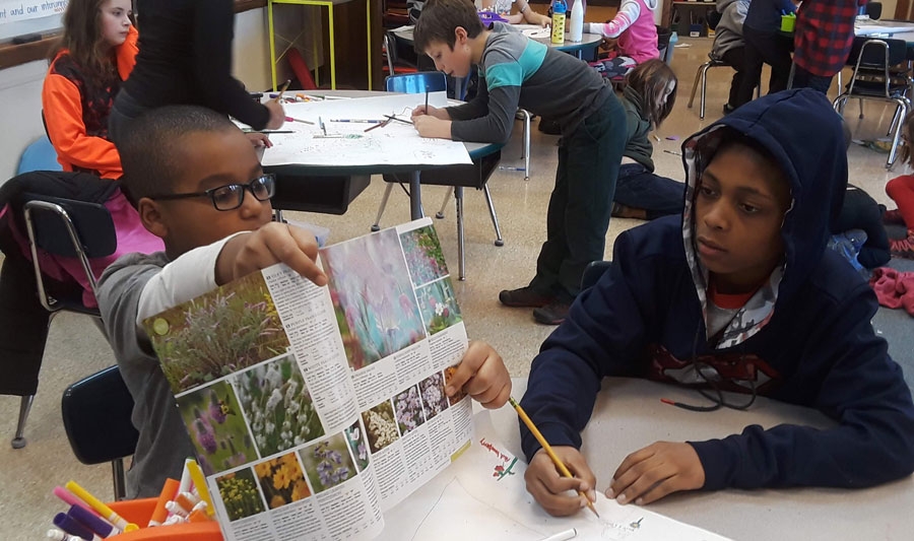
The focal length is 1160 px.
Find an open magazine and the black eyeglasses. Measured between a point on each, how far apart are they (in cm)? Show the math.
Open magazine: pixel (321, 386), depth: about 114.9 cm
Black eyeglasses: pixel (231, 193), depth: about 148.1 cm
Difference across the image: about 26.3 cm
Depth difference = 148.1 - 114.9 = 33.2 cm
Distance = sqrt(difference across the image^2 + depth difference^2) = sqrt(26.3^2 + 33.2^2) = 42.4 cm
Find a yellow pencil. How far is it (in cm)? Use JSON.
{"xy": [548, 449], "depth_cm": 134.5}
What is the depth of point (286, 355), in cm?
112.5
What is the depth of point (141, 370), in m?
1.45
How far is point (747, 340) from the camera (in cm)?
165.7
